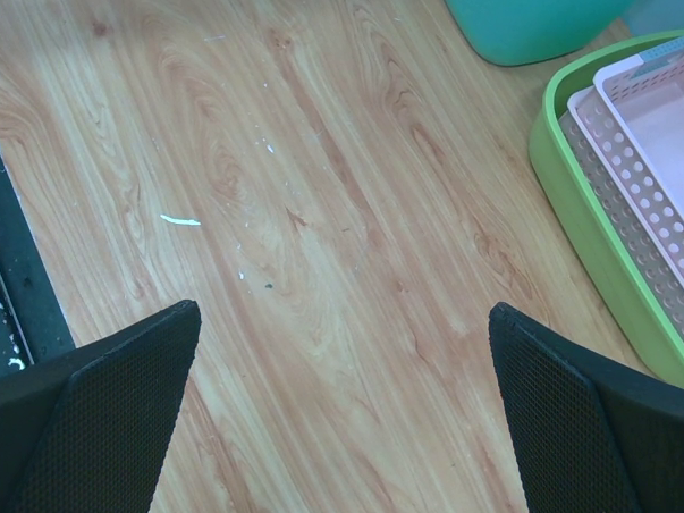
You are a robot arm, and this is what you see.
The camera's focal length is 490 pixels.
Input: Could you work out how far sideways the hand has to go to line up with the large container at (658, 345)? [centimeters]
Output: 27 cm right to line up with the large container at (658, 345).
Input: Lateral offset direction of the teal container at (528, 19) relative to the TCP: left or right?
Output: right
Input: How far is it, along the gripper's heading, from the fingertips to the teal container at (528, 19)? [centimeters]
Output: About 40 cm along the axis.
